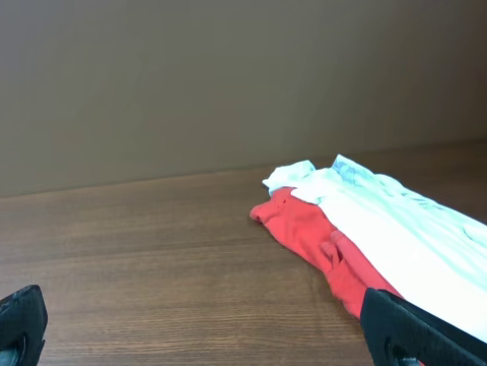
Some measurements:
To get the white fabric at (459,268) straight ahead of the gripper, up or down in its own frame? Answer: down
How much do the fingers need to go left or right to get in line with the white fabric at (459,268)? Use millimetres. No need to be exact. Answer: right by 218
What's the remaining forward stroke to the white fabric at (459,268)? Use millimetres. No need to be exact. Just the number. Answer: 159
